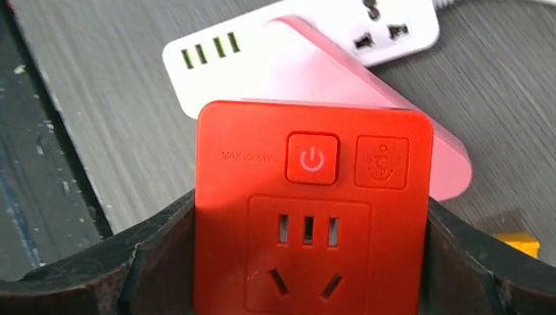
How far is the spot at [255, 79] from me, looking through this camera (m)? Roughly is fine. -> Around 0.24 m.
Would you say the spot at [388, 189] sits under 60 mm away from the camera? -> no
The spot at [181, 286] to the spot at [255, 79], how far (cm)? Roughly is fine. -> Straight line: 15 cm.
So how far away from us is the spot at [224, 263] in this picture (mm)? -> About 115 mm from the camera.
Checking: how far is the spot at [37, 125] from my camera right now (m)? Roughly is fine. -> The spot at [37, 125] sits about 0.36 m away.
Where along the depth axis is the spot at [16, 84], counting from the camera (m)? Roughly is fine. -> About 0.37 m.
